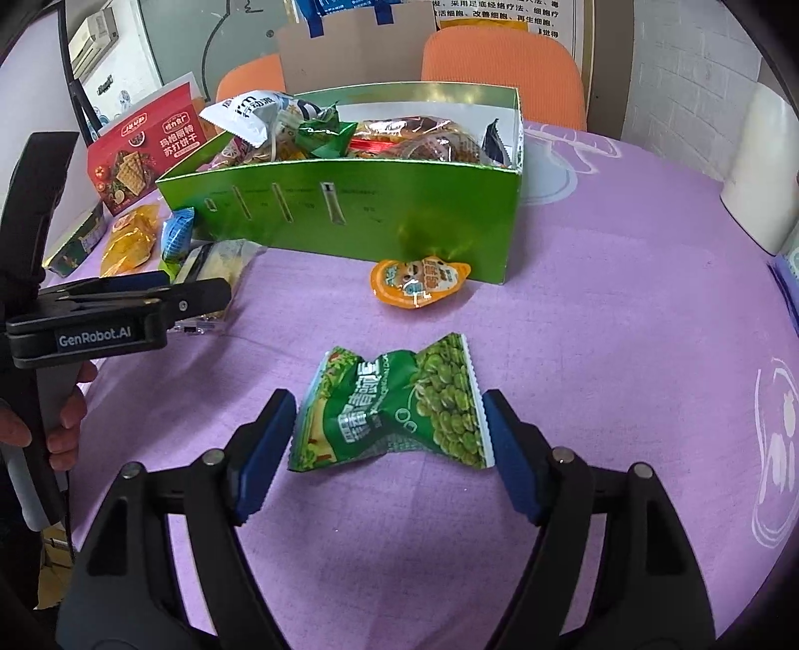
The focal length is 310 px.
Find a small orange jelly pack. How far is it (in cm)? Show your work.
Location: (409, 285)
Edges: (372, 287), (466, 278)
Apparent span = √((466 − 372)² + (287 − 278)²) = 94 px
Physical span ≈ 4.6 cm
Depth = focal length × physical span / apparent span = 310 × 4.6 / 94 = 15.2 cm
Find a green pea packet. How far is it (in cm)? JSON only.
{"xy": [403, 400], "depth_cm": 10.4}
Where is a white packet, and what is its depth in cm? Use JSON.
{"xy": [250, 116], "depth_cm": 17.7}
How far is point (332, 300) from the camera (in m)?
0.17
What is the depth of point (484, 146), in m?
0.18
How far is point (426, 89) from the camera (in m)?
0.25
